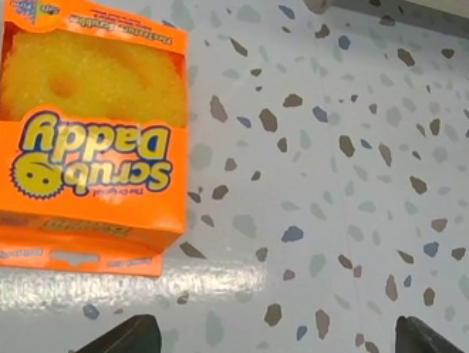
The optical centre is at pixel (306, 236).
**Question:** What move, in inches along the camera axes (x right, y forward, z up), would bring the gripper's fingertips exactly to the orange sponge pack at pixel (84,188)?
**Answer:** [-4.3, 5.6, 2.0]

